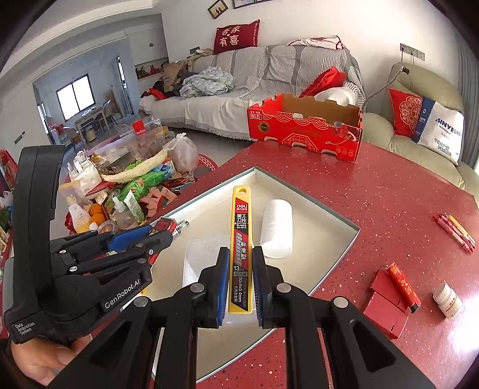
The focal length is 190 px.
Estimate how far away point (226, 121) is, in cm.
138.5
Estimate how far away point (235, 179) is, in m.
0.311
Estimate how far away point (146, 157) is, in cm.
70.0
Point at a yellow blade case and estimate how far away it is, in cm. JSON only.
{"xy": [241, 248], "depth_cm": 12.0}
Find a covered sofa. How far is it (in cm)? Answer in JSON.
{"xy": [254, 74], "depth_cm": 151.6}
